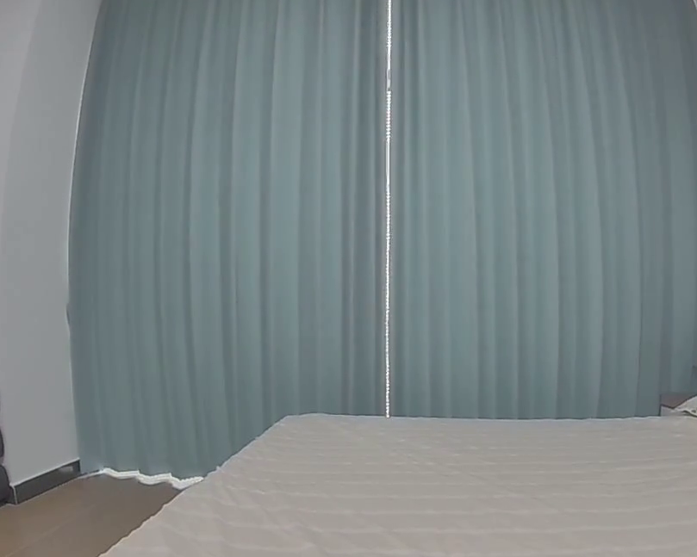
<question>Say the depth of pixel x=339, y=69. Give it in m. Format: JSON</question>
<answer>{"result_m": 2.12}</answer>
<question>distance camera pixel x=392, y=307
Give it in m. Format: JSON</question>
<answer>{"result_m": 1.98}</answer>
<question>I'd like to know the distance between pixel x=565, y=383 and pixel x=392, y=307. Give it in m. Format: JSON</question>
<answer>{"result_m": 0.87}</answer>
<question>distance from camera to pixel x=73, y=75? Give it in m. Format: JSON</question>
<answer>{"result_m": 2.20}</answer>
<question>Checking: how far is pixel x=565, y=383 from my camera right now? Give it in m. Format: JSON</question>
<answer>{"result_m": 1.85}</answer>
<question>If I'm looking through this camera, how far away is pixel x=600, y=79? Give it in m. Format: JSON</question>
<answer>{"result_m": 1.97}</answer>
<question>How far back from the lens is pixel x=607, y=368? Give it in m. Format: JSON</question>
<answer>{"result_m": 1.83}</answer>
